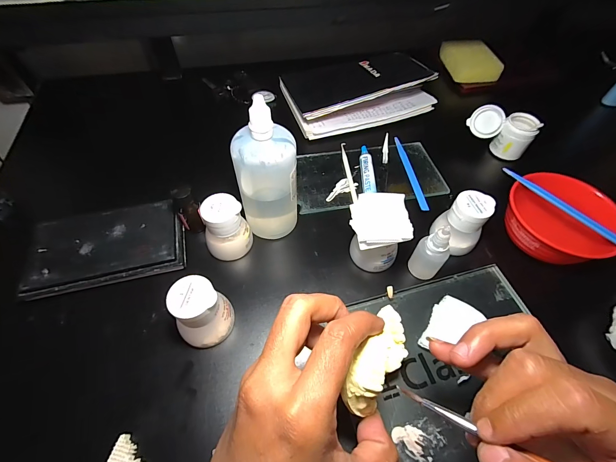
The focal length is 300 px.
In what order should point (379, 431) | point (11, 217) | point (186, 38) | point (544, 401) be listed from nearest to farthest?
1. point (544, 401)
2. point (379, 431)
3. point (11, 217)
4. point (186, 38)

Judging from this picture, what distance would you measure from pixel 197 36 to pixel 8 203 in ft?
1.283

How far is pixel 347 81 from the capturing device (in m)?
0.476

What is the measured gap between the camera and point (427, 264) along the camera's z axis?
305 millimetres

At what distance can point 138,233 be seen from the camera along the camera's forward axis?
32.6 centimetres

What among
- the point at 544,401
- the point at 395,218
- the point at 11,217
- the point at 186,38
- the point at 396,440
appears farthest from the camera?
the point at 186,38

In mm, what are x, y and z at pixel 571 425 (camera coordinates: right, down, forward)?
(112, 83, 129)

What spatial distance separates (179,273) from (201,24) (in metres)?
0.462

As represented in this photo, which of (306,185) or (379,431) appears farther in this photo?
(306,185)

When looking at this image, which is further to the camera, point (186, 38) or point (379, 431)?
point (186, 38)

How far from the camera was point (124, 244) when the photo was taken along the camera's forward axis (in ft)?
1.043

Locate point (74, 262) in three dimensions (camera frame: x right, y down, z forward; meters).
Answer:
(-0.235, 0.031, 0.304)

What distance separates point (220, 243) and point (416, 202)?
0.243 metres

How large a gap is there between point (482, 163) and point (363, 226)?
29.7cm

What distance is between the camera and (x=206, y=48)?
547 mm

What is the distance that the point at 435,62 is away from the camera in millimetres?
576

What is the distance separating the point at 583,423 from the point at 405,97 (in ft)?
1.547

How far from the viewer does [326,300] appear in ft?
0.609

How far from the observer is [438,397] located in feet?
0.834

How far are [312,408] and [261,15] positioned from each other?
0.623 m

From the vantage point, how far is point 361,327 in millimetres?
172

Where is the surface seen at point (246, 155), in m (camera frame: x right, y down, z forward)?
(-0.053, -0.064, 0.258)

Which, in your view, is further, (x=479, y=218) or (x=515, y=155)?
(x=515, y=155)
